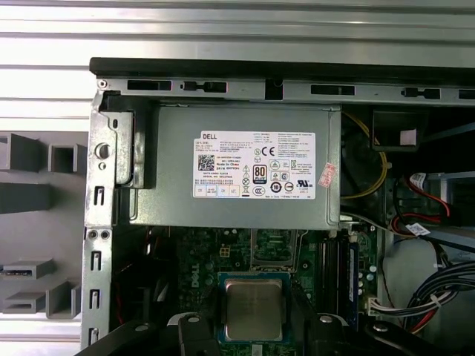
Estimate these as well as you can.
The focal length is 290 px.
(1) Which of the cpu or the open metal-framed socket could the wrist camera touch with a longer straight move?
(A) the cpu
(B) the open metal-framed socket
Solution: B
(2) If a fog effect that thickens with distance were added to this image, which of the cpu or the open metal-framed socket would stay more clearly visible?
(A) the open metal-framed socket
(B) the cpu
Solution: B
